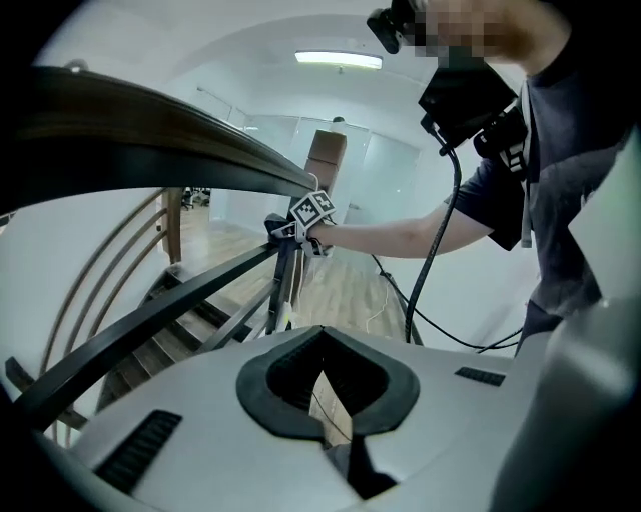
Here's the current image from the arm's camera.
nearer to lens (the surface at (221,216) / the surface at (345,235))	The surface at (345,235)
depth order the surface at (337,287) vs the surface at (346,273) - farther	The surface at (346,273)
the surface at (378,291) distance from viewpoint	2.02 m
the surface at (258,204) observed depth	2.70 m
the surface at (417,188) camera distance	2.05 m
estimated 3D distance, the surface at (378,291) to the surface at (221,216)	3.32 m
